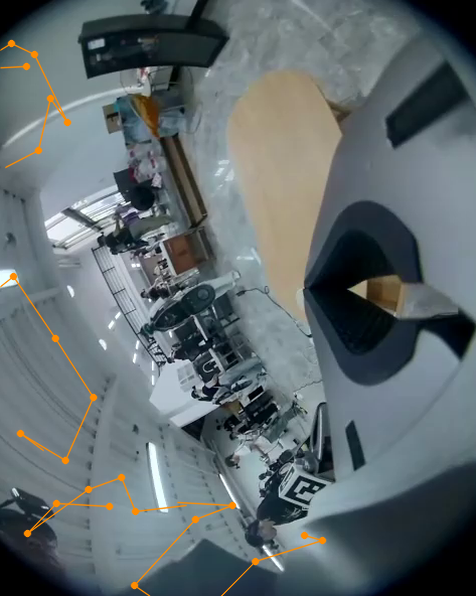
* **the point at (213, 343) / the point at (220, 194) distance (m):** 3.10
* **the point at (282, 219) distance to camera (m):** 0.55
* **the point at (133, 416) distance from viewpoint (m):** 2.24
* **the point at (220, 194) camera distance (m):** 1.54
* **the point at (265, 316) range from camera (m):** 2.13
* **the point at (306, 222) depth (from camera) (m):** 0.47
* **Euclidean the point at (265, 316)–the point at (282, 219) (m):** 1.69
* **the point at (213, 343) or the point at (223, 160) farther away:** point at (213, 343)
